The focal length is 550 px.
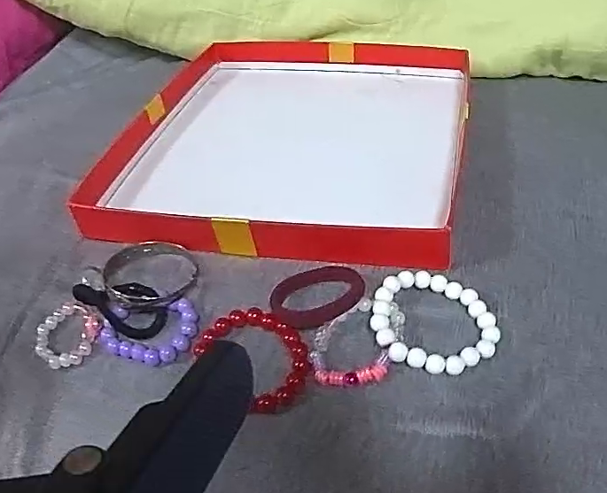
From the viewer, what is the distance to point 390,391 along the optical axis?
253mm

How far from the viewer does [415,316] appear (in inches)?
11.18

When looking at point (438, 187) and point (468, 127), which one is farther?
point (468, 127)

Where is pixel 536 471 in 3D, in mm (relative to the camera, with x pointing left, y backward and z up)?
(-94, -209, -102)

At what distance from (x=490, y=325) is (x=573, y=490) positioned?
0.097m

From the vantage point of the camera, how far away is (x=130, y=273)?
341 millimetres

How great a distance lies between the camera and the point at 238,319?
0.964 ft

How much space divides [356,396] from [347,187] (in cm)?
16.0

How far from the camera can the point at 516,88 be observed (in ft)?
1.545

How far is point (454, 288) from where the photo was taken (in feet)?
0.938

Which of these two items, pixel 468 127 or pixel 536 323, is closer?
pixel 536 323

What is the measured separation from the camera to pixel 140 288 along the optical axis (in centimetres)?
31.6

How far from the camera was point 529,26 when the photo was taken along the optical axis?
0.463 m

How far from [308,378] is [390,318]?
53 millimetres

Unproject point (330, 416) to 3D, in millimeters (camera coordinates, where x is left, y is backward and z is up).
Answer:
(-10, -249, -80)

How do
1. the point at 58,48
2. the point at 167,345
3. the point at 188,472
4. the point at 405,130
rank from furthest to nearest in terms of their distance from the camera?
1. the point at 58,48
2. the point at 405,130
3. the point at 167,345
4. the point at 188,472

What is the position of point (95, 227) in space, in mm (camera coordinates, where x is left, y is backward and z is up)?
(149, -366, 10)

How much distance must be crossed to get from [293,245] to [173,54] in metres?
0.364

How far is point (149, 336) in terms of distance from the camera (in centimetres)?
30.0

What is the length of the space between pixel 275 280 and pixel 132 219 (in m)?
0.106

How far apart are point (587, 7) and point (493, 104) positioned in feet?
0.491

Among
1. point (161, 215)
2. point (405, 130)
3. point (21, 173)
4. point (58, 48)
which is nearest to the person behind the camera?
point (161, 215)
